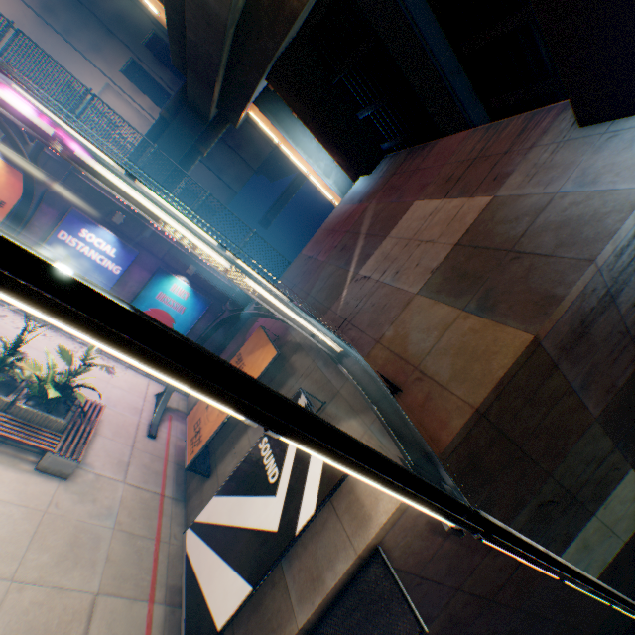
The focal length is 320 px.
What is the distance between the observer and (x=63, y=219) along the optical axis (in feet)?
39.1

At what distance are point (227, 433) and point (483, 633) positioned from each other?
8.45 m

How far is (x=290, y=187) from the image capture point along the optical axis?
5944cm

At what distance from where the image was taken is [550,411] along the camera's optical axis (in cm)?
585

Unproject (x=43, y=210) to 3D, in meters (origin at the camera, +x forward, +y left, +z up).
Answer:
(11.73, 10.13, 3.94)

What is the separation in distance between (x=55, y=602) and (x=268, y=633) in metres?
4.00

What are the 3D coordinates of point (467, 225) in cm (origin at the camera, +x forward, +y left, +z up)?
(776, -367, 224)

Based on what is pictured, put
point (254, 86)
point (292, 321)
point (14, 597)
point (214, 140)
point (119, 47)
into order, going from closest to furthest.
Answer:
point (292, 321)
point (14, 597)
point (254, 86)
point (214, 140)
point (119, 47)

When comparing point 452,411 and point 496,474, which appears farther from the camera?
point 496,474

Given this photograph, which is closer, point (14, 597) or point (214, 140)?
point (14, 597)

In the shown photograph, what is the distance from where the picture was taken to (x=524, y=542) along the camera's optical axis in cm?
342

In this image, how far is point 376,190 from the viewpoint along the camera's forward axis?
13.3m

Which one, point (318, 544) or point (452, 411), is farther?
point (318, 544)

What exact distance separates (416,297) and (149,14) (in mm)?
35251

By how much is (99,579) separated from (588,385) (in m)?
10.6

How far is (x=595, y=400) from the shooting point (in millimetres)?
6320

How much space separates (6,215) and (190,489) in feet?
37.9

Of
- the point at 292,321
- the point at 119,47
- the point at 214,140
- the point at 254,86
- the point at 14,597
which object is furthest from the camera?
the point at 119,47

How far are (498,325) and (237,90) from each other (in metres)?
15.9

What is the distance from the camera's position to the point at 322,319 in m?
6.92

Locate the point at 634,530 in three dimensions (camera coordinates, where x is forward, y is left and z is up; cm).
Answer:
(926, -924, -621)

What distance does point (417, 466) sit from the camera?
3.58 meters

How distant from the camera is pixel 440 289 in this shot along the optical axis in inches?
283
